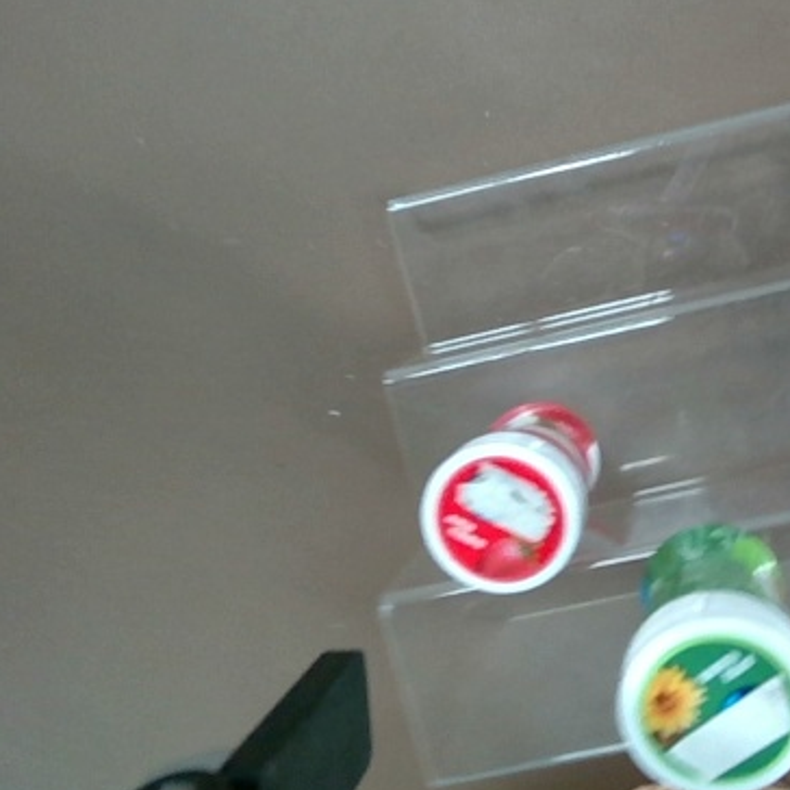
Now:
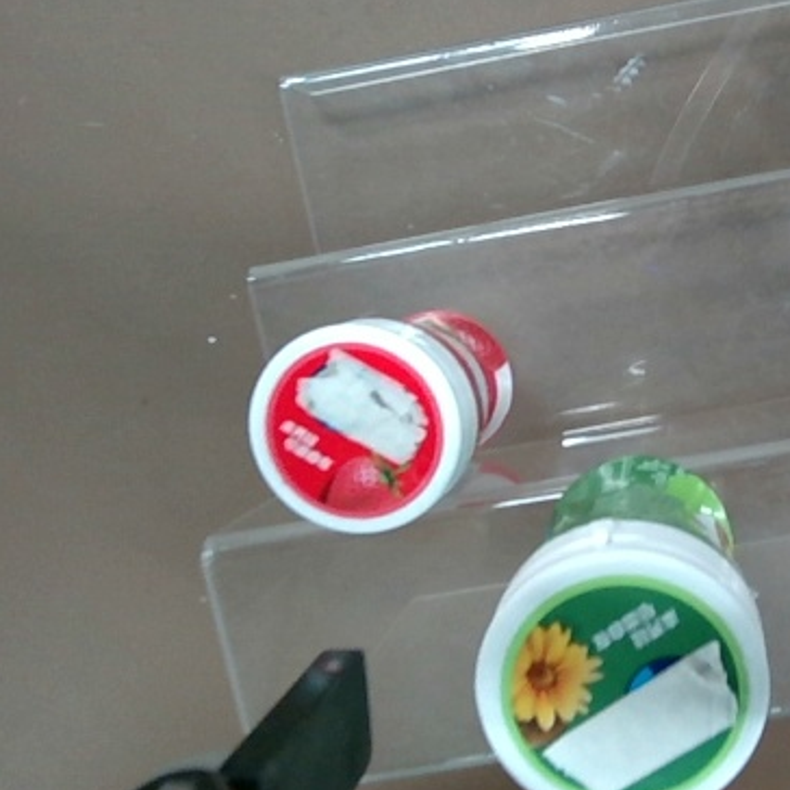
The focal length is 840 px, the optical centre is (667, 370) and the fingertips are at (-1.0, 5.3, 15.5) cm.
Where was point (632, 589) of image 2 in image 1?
[722, 643]
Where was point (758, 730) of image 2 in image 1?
out of view
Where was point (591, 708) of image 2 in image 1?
[698, 721]
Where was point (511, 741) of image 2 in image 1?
[644, 745]
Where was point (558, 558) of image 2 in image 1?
[670, 624]
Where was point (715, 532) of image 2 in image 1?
[770, 585]
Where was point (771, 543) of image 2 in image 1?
out of view
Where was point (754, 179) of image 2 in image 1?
[782, 284]
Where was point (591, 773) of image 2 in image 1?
[699, 765]
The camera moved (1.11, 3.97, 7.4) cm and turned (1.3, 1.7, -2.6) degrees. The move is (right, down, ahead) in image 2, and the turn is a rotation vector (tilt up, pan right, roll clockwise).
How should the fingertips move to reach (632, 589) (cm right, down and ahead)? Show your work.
Match in image 1: (722, 643)
Lens distortion: small
With the camera's turn undone = (722, 643) rotated by (-1.3, -1.7, 2.6) degrees = (684, 666)
Shift in y = 666 − 589 = 77 px
Pixels from centre = 666 − 370 = 296 px
Depth = (focal length × move down − pixels from centre × move ahead) / shift = (840 × 3.97 − 296 × 7.4) / 77 = (3334.8 − 2190.4) / 77 = 1144.4 / 77 = 14.9 cm
Right of the camera = (x − centre x) × depth / focal length = (632 − 667) × 14.9 / 840 = -0.6 cm
Down from the camera = (y − centre y) × depth / focal length = (589 − 370) × 14.9 / 840 = 3.9 cm
Offset = (right, down, depth) − fingertips = (-0.6, 3.9, 14.9) − (-1.0, 5.3, 15.5) = (0.4, -1.4, -0.6) cm
Between the fingers? maybe
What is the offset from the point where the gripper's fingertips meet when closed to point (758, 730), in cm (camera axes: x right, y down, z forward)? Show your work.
Match in image 1: out of view, so can't triangulate
Estimated depth ≈ 15.4 cm
Right of the camera = (x − centre x) × depth / focal length = (758 − 667) × 15.4 / 840 = 1.7 cm
Down from the camera = (y − centre y) × depth / focal length = (730 − 370) × 15.4 / 840 = 6.6 cm
Offset = (right, down, depth) − fingertips = (1.7, 6.6, 15.4) − (-1.0, 5.3, 15.5) = (2.7, 1.3, -0.1) cm
Between the fingers? maybe
